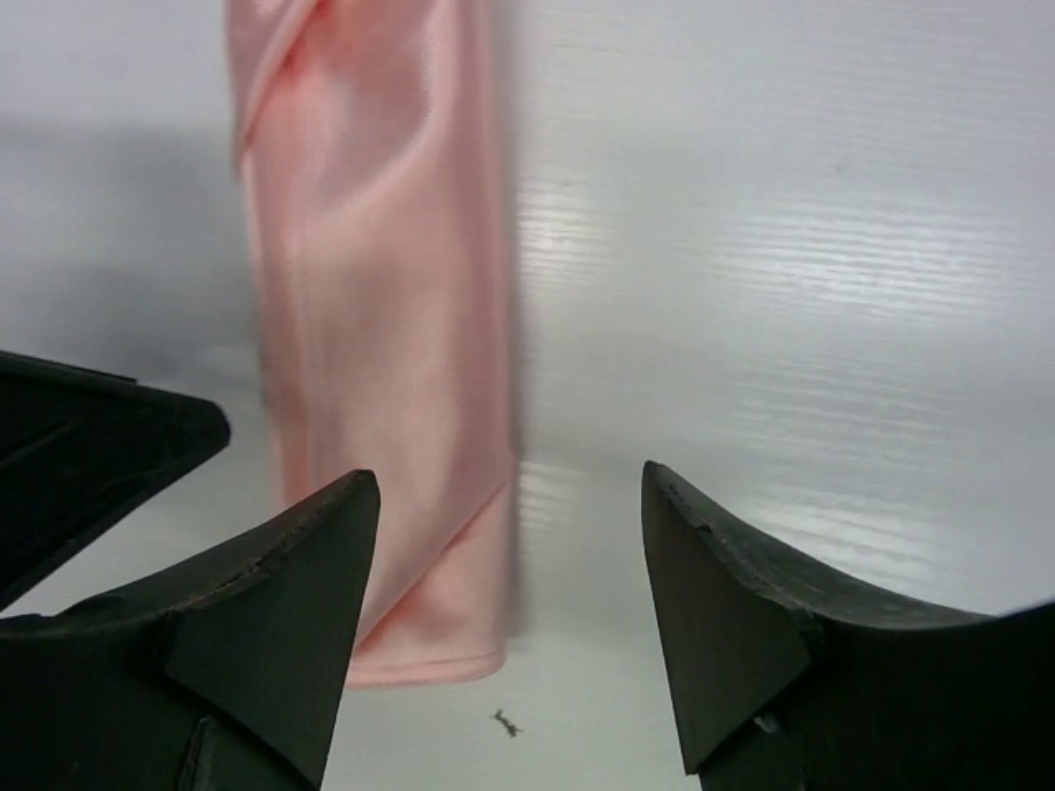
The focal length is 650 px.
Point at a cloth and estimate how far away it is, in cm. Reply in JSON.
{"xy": [368, 127], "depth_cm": 21.0}
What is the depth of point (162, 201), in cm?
24.2
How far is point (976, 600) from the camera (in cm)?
21.4
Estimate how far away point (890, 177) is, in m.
0.202
